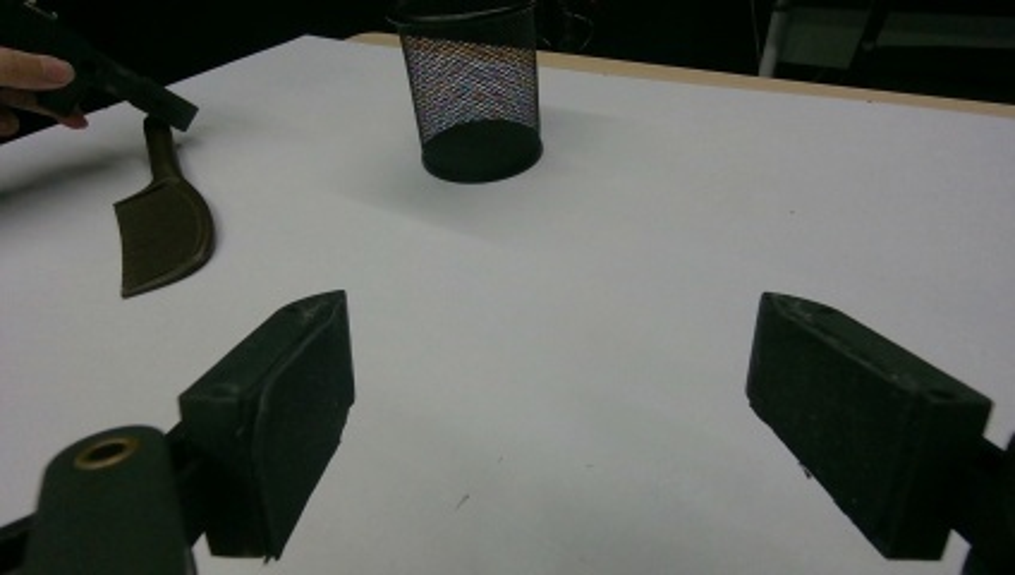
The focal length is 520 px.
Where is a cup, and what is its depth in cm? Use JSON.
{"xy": [468, 39], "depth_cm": 27.3}
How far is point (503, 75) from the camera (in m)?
0.293
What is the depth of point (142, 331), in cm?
24.9
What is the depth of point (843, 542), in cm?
15.4
